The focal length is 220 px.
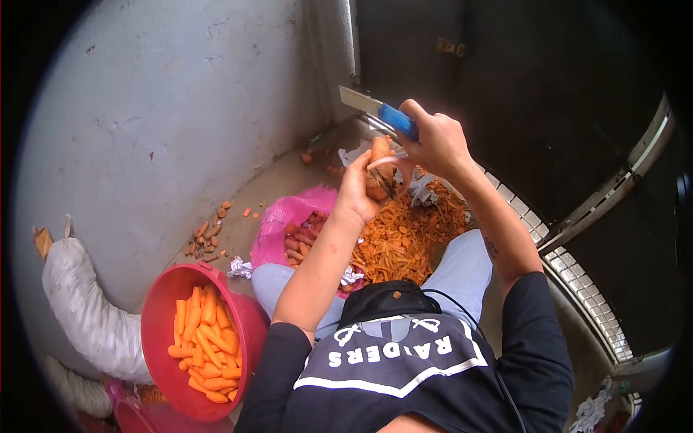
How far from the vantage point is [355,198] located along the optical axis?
1.011 feet

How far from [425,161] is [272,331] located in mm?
335

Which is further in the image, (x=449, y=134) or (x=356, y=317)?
(x=356, y=317)

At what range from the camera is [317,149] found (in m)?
1.39

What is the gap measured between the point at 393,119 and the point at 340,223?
6.15 inches

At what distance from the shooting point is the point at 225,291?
44.6cm

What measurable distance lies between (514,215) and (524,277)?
9.8cm

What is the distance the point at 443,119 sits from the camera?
9.44 inches

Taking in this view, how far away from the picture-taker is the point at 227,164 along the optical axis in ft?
3.52

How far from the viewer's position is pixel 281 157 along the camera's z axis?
1378 mm

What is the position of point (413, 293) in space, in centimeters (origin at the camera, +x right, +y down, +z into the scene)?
(12.1, 13.8, 43.2)

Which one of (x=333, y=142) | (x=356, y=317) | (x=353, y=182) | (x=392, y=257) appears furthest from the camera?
(x=333, y=142)

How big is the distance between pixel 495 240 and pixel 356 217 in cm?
21.1

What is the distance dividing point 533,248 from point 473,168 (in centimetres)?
16.8

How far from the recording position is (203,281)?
23.24 inches

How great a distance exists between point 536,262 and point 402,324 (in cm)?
23.7

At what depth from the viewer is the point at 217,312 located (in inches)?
21.45

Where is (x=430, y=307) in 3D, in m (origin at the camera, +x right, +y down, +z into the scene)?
(0.155, 0.164, 0.413)

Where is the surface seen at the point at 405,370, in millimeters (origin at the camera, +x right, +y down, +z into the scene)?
(60, 170, 217)

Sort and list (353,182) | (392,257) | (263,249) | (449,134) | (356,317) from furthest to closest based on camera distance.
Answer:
1. (392,257)
2. (263,249)
3. (356,317)
4. (353,182)
5. (449,134)

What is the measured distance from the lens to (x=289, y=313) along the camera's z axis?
0.32 m

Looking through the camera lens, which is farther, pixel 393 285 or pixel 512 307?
pixel 393 285

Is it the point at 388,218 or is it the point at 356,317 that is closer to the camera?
the point at 356,317
